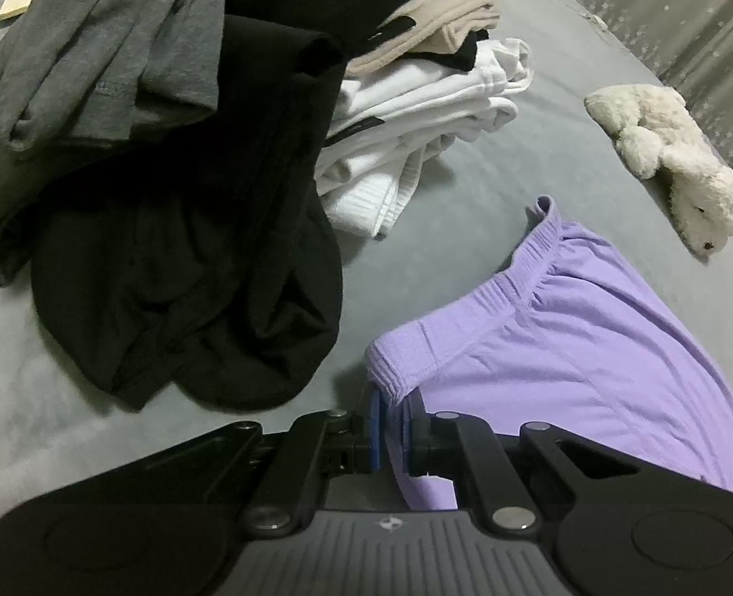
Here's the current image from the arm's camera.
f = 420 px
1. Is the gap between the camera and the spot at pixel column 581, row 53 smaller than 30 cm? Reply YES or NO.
NO.
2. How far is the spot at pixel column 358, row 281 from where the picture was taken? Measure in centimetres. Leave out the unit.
20.1
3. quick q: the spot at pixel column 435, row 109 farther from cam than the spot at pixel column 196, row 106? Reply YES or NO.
YES.
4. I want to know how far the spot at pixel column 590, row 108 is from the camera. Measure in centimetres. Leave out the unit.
45.7
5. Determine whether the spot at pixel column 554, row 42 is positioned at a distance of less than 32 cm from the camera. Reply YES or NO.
NO.
